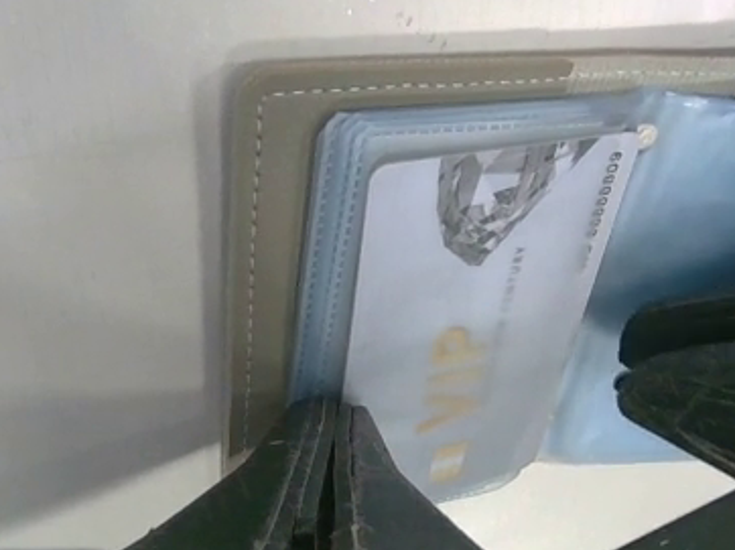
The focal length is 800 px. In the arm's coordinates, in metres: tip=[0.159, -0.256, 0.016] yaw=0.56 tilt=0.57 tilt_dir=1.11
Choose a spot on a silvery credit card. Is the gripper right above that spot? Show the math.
Silvery credit card: pixel (484, 242)
Going straight down, the gripper lands at: (320, 392)
Offset right in the picture ≈ 0.027 m
Offset up in the picture ≈ 0.032 m
Picture right, in the arm's axes = (cos(yaw), sin(yaw)) = (cos(0.56), sin(0.56)) = (0.847, 0.531)
Picture up, in the arm's axes = (-sin(yaw), cos(yaw)) = (-0.531, 0.847)
Move = offset right × picture right + offset up × picture up = 0.027 × (0.847, 0.531) + 0.032 × (-0.531, 0.847) = (0.006, 0.041) m
New position = tip + move = (0.159, -0.256) + (0.006, 0.041) = (0.165, -0.215) m
Length of the move = √(0.006² + 0.041²) = 0.041 m
Lined up (within 0.02 m)? 0.041 ≥ 0.02, so no
